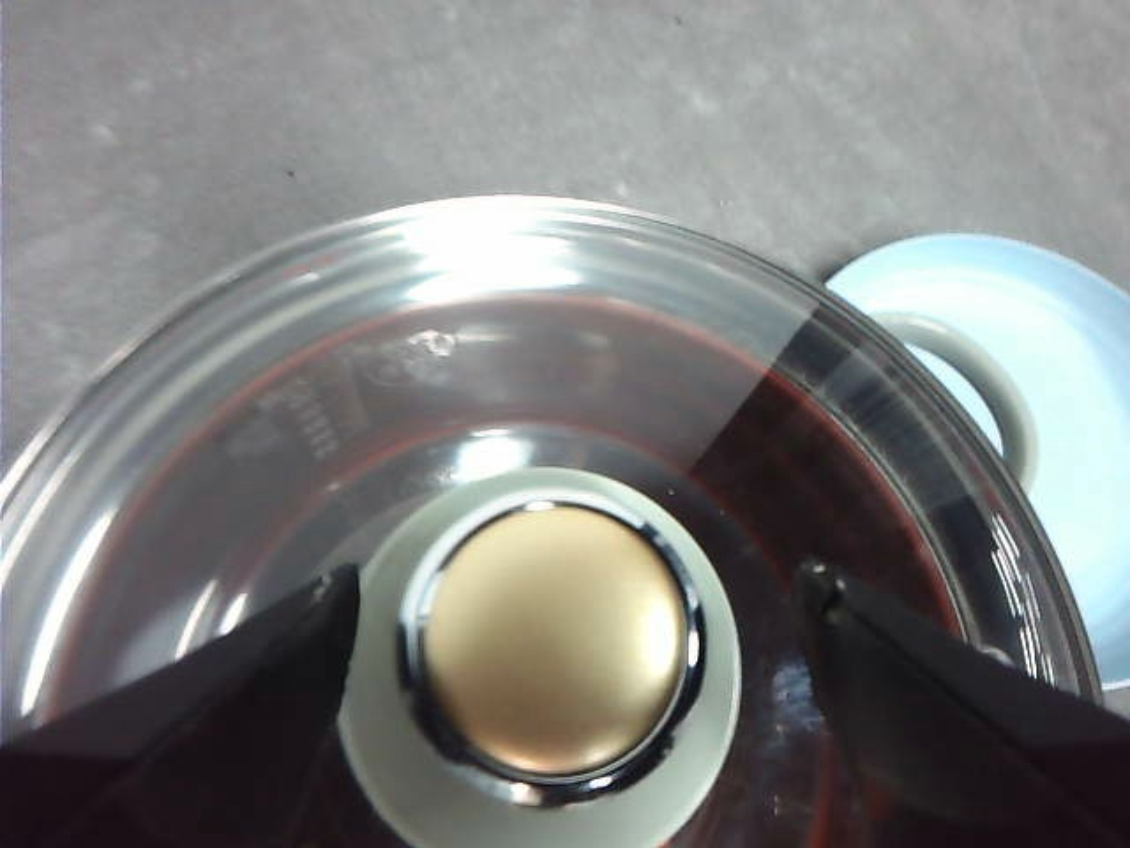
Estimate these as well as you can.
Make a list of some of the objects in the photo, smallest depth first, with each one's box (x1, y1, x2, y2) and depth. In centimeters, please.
gray ring: [339, 468, 740, 848]; 12.8 cm
gray ring: [870, 313, 1038, 491]; 22.7 cm
light blue plate: [828, 235, 1130, 694]; 37.5 cm

